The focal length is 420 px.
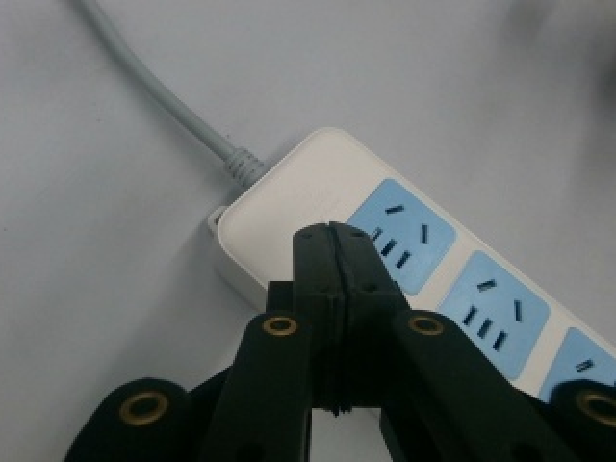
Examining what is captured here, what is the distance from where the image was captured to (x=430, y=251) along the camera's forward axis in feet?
0.50

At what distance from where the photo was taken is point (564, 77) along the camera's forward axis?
0.846 feet

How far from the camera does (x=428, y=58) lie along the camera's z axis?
0.780ft

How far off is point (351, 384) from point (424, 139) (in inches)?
6.36

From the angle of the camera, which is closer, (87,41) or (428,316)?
(428,316)

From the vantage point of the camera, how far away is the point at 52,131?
16.8cm

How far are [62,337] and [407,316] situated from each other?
0.403 feet

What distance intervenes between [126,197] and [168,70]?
2.75 inches

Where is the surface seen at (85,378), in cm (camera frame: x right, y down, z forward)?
(-7.5, 5.0, 13.6)

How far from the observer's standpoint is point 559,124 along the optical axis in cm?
24.0

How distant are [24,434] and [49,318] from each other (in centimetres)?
3.6

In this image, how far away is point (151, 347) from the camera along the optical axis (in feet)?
0.47

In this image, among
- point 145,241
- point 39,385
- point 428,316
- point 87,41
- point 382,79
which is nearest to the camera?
point 428,316

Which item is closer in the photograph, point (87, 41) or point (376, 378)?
point (376, 378)

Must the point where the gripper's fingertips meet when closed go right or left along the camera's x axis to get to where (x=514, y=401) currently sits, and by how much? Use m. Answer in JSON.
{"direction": "right", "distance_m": 0.023}

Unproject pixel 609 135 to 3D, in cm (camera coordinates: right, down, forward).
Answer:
(17.2, -5.5, 24.6)

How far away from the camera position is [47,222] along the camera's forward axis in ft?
0.50

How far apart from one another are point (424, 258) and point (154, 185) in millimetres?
110

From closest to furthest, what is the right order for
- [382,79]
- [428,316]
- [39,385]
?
[428,316] < [39,385] < [382,79]

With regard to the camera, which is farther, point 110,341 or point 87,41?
point 87,41

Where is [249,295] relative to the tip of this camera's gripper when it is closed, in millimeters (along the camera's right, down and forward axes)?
(-26, 16, 37)

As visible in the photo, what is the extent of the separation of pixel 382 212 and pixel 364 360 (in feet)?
0.27

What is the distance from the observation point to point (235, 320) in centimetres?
15.5

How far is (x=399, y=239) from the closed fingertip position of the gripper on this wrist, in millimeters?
47

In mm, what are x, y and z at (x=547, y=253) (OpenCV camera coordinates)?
(113, 11, 203)

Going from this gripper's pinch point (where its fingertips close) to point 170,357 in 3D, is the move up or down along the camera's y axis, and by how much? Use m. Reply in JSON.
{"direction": "down", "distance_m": 0.037}

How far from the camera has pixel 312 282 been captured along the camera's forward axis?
8.2cm
